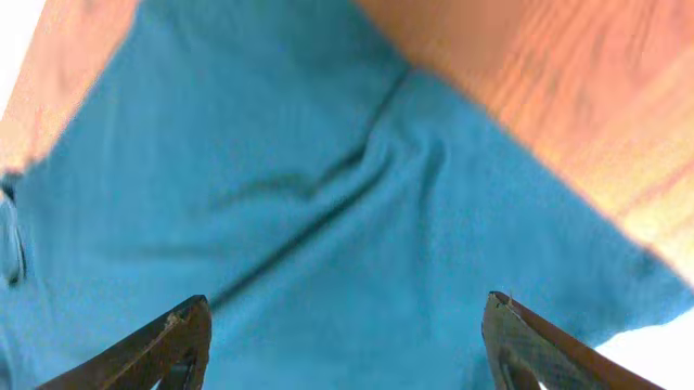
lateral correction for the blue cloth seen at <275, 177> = left
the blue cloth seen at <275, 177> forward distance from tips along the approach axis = 0.20 meters
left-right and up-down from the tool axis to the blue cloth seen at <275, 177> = 0.06 meters left, 0.04 meters down
